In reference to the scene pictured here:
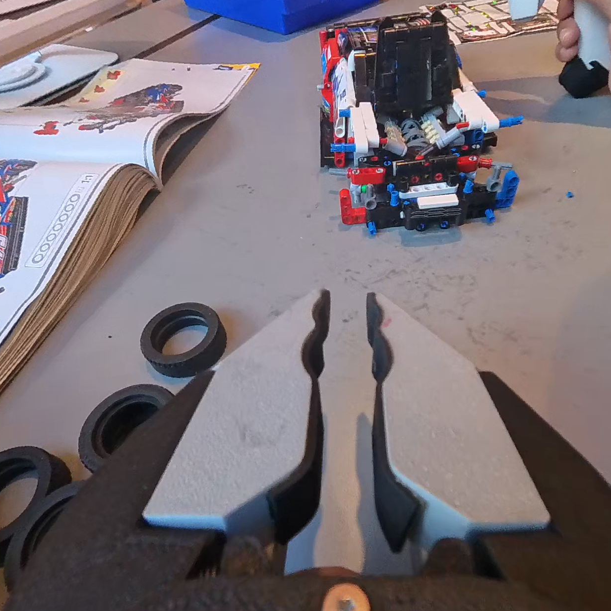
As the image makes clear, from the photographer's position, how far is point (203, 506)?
0.07 meters

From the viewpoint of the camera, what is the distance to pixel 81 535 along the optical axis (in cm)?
6.4

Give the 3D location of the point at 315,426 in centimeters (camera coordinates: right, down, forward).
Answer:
(0.2, 2.5, 7.9)

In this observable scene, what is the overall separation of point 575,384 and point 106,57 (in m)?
0.66

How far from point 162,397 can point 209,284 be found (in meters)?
0.10

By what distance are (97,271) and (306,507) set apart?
262 millimetres

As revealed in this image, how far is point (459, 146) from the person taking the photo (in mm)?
279

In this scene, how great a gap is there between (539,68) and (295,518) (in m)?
0.51

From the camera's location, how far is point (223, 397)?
0.09 metres

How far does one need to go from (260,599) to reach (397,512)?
1.16 inches

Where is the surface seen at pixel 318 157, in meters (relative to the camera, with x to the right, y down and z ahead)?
(0.014, -0.124, 0.351)

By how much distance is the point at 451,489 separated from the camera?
0.06 meters

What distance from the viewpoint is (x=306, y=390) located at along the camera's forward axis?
8.8 cm

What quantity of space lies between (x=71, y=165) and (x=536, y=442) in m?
0.35

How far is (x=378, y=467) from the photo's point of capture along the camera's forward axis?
7.1 cm

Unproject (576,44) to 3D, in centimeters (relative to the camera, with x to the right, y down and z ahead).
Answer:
(23.9, -22.7, 34.2)

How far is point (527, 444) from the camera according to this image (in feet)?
0.23

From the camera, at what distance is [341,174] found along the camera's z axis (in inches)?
12.88
